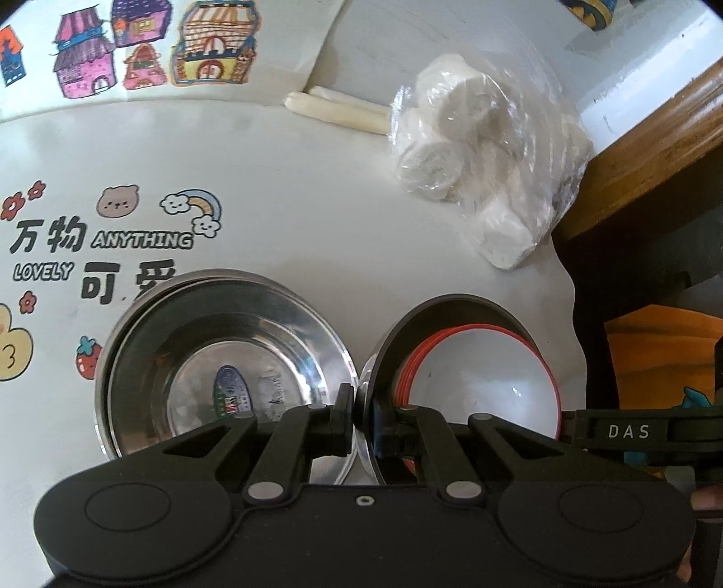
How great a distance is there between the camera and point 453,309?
6.59 inches

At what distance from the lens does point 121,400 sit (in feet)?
0.518

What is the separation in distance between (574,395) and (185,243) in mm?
423

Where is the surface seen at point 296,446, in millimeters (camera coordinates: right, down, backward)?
(-17, 33, -77)

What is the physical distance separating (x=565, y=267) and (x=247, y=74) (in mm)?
488

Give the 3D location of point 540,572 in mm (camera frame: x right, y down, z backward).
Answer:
(27, 40, -34)

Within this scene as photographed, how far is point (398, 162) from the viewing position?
0.293 m

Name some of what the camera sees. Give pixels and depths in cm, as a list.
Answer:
- tabletop (316,225): 27.4 cm
- steel bowl (393,358): 15.1 cm
- steel plates (216,352): 20.6 cm

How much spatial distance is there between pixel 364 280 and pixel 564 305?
26.4cm

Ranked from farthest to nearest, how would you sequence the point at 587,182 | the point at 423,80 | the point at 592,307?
the point at 592,307 → the point at 587,182 → the point at 423,80

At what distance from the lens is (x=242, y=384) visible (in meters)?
0.207

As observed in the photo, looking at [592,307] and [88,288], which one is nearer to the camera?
[88,288]

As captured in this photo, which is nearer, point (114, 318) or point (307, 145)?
point (114, 318)

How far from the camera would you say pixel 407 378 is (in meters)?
0.148

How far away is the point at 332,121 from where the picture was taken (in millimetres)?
310

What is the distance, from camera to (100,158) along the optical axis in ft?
0.695

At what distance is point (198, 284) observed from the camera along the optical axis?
193 mm

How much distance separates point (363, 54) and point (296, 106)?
0.284 ft
